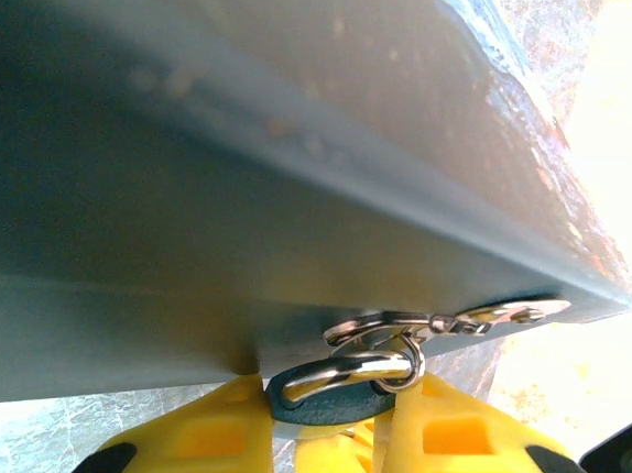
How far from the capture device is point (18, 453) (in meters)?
0.143

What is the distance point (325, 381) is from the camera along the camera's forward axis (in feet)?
0.213

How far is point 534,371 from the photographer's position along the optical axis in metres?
0.590

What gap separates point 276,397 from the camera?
0.236ft

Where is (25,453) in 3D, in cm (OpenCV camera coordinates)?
(-9.7, 7.3, 14.5)

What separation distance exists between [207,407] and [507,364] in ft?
2.075

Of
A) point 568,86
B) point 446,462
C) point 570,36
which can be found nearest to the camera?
point 446,462

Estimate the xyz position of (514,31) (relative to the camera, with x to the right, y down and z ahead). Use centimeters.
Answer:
(15.9, -16.4, 34.2)

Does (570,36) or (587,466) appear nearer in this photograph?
(587,466)

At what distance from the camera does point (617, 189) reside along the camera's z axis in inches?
21.95

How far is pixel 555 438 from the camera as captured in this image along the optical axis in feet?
1.847

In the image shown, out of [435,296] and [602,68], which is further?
[602,68]

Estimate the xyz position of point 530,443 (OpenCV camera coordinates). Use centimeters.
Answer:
(3.1, 3.1, 6.3)

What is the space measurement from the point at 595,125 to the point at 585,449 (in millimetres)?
426

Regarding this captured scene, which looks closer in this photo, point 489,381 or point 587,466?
point 587,466

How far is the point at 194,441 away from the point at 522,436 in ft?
0.167

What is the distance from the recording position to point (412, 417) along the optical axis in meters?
0.070

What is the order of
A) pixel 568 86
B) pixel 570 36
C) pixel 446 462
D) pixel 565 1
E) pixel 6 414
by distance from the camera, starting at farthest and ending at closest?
pixel 568 86 → pixel 570 36 → pixel 565 1 → pixel 6 414 → pixel 446 462

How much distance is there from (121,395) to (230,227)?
157 mm

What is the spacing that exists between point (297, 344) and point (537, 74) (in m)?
0.428

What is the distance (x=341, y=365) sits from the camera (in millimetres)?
66

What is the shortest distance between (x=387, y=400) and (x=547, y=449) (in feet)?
0.085

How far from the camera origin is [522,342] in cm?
60.5
